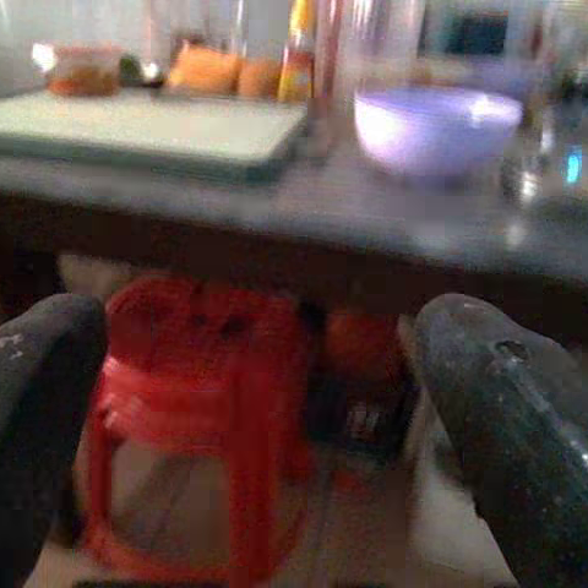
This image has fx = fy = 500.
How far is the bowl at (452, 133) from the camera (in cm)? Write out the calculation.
Actual size ≈ 13.4 cm
Edges: (358, 133), (515, 133)
Apparent size = 515 − 358 = 157 px
Depth = focal length × actual size ÷ apparent size = 500 × 13.4 ÷ 157 = 42.7 cm
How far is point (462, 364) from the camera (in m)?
0.084
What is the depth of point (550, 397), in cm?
6.6
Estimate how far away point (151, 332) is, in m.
0.646
